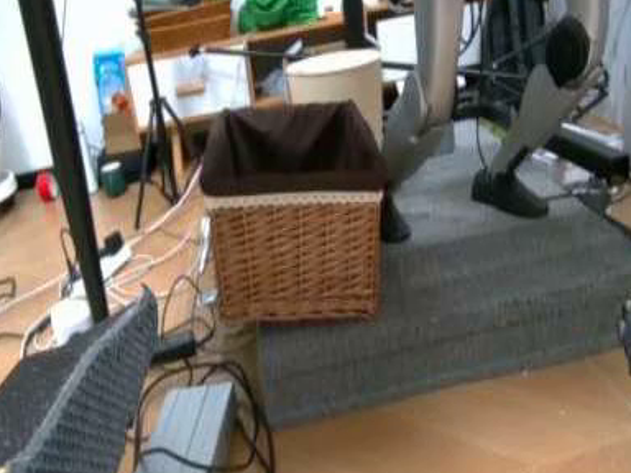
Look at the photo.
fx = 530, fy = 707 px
- the woven wicker basket span: 28.8cm
- the woven wicker basket distance from lens: 93.7cm
